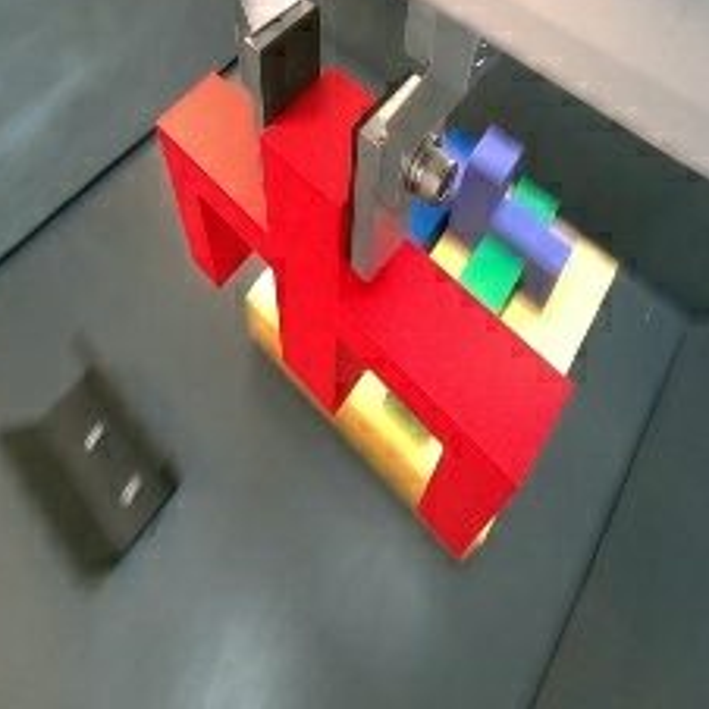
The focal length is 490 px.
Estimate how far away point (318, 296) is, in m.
0.159
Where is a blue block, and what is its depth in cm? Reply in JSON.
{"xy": [497, 174], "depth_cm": 37.1}
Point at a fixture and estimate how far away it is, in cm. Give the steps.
Position in the image: (98, 459)
Endpoints: (47, 411), (139, 535)
Apparent span = sqrt((139 - 47)^2 + (535 - 411)^2) = 154 px
True span: about 11.8 cm
Depth = focal length * true span / apparent span = 490 * 11.8 / 154 = 37.5 cm
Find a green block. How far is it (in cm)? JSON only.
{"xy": [494, 274], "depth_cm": 39.1}
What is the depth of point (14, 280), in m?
0.483
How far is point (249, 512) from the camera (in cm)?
39.5
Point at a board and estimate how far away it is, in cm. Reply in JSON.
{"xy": [403, 434], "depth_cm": 36.5}
